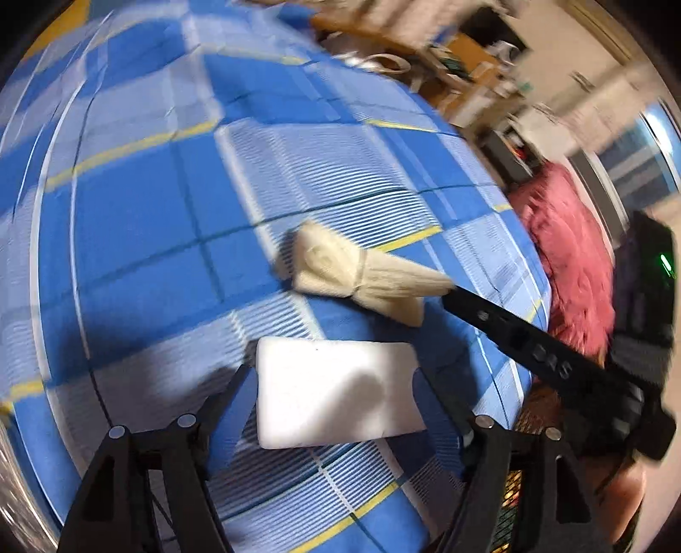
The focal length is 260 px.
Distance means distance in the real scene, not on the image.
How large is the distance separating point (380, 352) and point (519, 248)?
34.3 centimetres

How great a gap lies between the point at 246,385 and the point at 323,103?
0.986 feet

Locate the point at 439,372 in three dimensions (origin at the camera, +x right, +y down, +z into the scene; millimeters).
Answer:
(82, 59, 188)

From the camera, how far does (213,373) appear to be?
0.127 metres

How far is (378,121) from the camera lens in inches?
10.87

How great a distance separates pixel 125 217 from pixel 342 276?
0.501ft

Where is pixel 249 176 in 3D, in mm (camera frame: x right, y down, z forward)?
(-64, -91, 176)

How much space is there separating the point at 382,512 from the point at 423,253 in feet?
0.697

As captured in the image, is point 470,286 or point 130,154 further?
point 470,286

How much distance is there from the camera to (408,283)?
0.543 feet

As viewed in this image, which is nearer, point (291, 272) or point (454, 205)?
point (291, 272)

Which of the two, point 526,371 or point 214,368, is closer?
point 214,368

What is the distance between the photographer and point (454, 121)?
1517 mm

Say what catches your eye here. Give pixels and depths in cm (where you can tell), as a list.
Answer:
- pink fluffy cushion (570, 255)
- blue plaid bedspread (170, 204): 14.5 cm
- white foam block (336, 393): 12.9 cm

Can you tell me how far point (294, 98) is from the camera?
22.6cm

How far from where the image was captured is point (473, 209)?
299 millimetres

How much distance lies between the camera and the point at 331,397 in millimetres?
127

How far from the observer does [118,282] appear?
0.117 m
